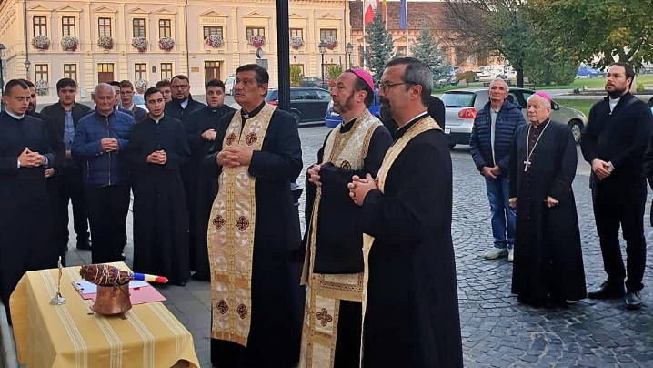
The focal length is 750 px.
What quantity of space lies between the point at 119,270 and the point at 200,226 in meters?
4.05

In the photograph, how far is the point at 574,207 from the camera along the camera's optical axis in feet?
21.2

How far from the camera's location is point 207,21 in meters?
59.1

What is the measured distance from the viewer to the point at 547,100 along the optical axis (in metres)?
6.51

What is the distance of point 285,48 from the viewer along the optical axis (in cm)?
670

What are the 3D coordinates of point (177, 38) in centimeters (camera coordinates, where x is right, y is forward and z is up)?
(-1145, 5803, 1117)

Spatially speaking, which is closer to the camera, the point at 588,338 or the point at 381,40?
the point at 588,338

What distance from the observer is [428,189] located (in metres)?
3.25

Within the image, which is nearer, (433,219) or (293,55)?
(433,219)

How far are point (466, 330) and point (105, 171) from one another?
12.4 feet

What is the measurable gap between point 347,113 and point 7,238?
3.64 m

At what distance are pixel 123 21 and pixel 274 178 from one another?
54235 millimetres

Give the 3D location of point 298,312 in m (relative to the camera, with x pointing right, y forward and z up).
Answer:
(-0.19, 5.22, -0.89)

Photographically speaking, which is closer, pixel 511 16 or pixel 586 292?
pixel 586 292

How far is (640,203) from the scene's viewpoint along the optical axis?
6410 mm

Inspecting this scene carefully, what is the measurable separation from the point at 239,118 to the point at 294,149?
47cm

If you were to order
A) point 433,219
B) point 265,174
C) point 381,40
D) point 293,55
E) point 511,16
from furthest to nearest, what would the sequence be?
point 293,55, point 381,40, point 511,16, point 265,174, point 433,219

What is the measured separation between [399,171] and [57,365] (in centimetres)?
172

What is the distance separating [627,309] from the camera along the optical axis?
20.8 ft

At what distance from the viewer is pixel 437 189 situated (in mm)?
3260

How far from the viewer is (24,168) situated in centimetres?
642

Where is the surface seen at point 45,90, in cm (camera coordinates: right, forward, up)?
(-1974, 5284, 654)

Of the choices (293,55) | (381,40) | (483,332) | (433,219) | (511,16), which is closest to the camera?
(433,219)
